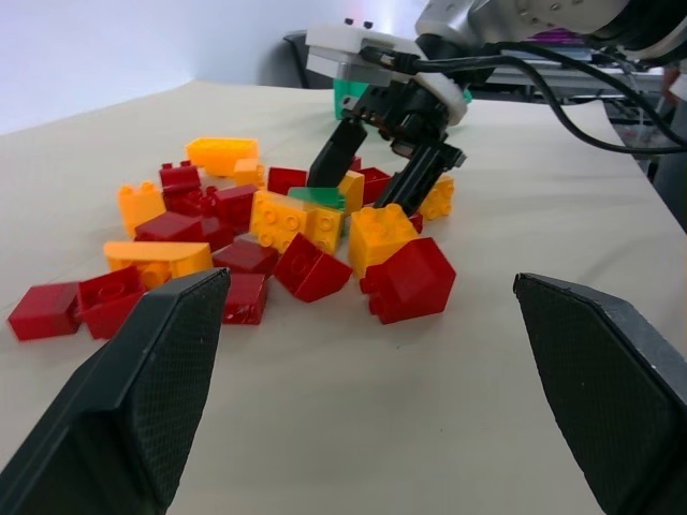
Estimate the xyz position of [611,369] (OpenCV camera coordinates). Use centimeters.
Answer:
(4.4, 1.8, 6.8)

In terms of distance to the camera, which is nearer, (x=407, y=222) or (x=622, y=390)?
(x=622, y=390)

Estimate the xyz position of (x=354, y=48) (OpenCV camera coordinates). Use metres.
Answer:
(0.006, -0.117, 0.233)

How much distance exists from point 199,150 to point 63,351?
0.254 metres

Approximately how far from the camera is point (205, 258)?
245 mm

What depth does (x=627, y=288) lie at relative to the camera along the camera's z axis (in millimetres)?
273

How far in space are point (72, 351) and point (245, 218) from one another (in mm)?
148

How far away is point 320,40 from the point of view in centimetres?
23.9

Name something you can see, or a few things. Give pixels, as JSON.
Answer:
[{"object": "green block", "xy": [316, 199]}]

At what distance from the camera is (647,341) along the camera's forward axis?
6.6 centimetres

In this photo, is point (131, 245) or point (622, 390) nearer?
point (622, 390)

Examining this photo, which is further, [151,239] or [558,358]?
[151,239]

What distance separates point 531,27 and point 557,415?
0.266 m

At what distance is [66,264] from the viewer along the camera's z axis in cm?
29.4

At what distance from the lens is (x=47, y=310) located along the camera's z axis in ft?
0.737

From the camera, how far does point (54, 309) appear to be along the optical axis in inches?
8.88

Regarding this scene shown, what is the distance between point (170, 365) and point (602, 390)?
0.072m

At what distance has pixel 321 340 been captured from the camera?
23.4 cm
